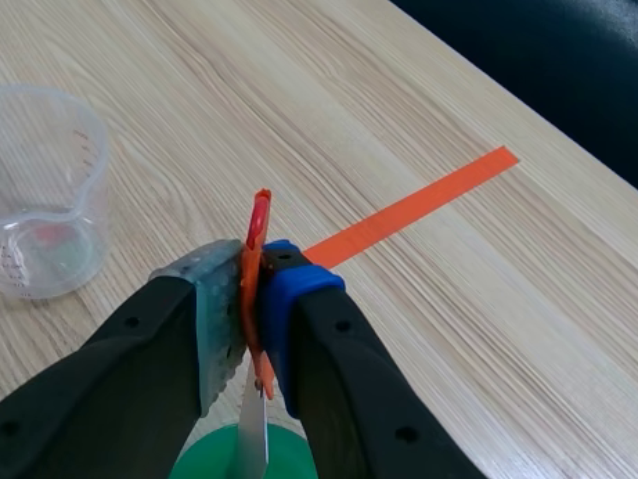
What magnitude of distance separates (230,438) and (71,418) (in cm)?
18.8

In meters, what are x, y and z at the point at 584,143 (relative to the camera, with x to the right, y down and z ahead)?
(0.232, -0.084, 0.478)

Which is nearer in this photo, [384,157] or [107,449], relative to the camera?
[107,449]

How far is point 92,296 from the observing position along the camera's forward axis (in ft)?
1.002

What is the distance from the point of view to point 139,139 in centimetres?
38.4

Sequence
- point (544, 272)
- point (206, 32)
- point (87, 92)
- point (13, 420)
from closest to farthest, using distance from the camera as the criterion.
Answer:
point (13, 420)
point (544, 272)
point (87, 92)
point (206, 32)

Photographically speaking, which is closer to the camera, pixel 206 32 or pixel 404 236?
pixel 404 236

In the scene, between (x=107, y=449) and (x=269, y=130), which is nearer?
(x=107, y=449)

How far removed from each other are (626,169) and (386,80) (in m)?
0.214

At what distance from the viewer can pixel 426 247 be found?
36.4 cm

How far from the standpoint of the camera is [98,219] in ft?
0.913

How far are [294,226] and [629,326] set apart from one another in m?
0.225

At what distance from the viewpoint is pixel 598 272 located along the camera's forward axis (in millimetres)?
373

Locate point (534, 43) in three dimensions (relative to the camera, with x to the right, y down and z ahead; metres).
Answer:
(0.196, -0.178, 0.498)

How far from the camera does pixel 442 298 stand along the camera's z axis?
1.118ft

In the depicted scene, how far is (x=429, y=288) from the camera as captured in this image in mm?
344

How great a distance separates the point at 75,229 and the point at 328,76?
27.4 centimetres

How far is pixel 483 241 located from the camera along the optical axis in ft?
1.228

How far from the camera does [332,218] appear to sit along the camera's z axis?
367 mm

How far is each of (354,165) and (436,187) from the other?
0.062 meters

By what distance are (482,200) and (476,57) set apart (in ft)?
0.650

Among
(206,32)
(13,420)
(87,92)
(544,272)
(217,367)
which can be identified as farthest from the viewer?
(206,32)

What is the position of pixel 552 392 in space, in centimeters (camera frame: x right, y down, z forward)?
(13.5, 8.8, 31.3)
